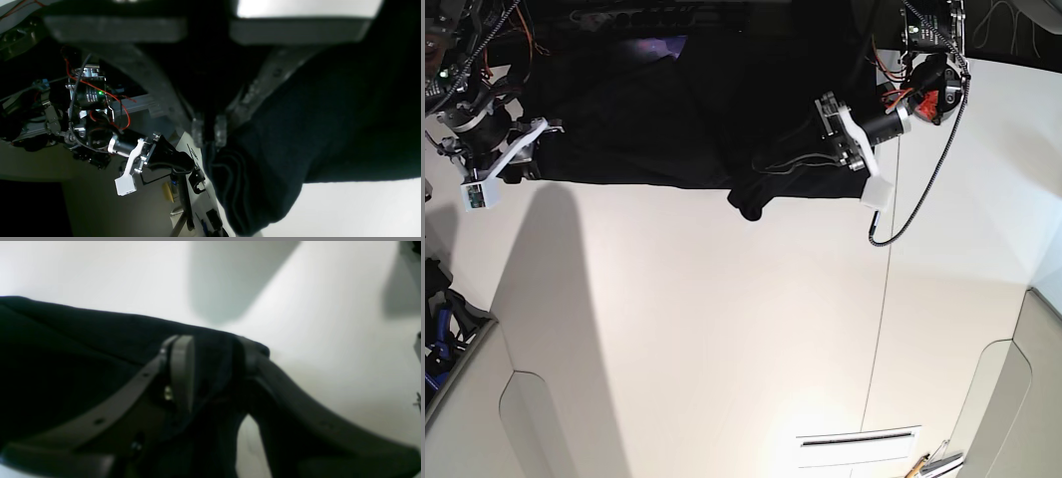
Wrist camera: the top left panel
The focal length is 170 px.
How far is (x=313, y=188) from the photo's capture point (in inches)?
7.48

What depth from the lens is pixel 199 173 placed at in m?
0.68

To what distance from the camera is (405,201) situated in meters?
0.12

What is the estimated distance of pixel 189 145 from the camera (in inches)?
28.28
